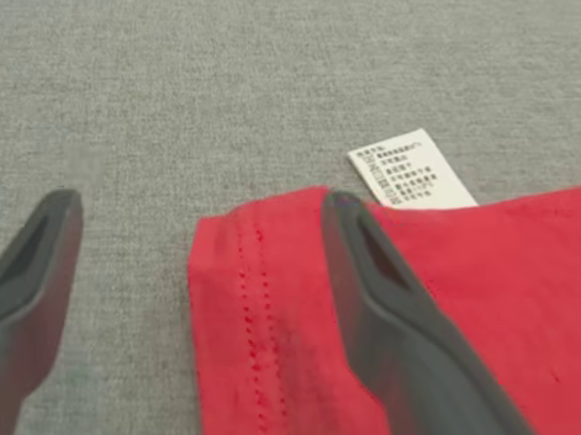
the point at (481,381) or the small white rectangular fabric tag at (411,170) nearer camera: The point at (481,381)
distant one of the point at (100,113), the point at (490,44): The point at (490,44)
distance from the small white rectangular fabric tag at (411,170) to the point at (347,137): 2.2 centimeters
